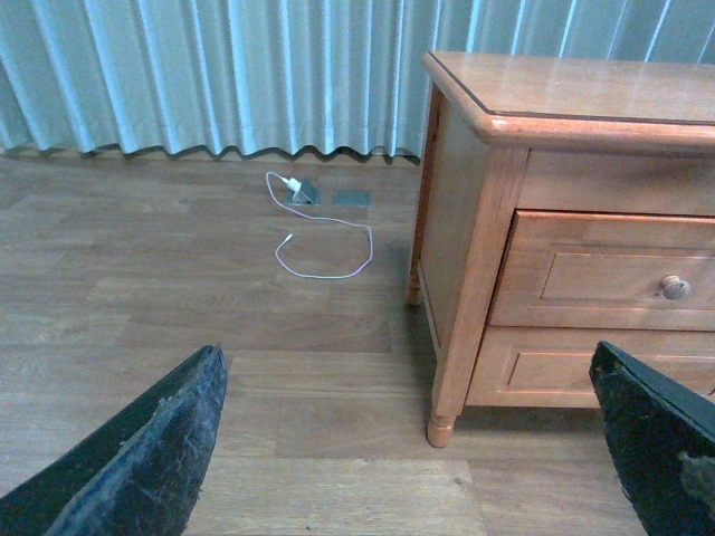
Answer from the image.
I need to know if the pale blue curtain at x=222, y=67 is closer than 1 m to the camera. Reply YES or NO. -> NO
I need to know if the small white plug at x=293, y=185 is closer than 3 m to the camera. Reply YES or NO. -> YES
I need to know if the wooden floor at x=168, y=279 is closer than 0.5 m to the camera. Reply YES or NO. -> NO
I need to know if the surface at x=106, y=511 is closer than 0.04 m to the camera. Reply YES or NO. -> NO
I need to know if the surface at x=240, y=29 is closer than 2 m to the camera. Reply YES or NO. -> YES
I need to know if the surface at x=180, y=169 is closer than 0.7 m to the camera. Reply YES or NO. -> NO
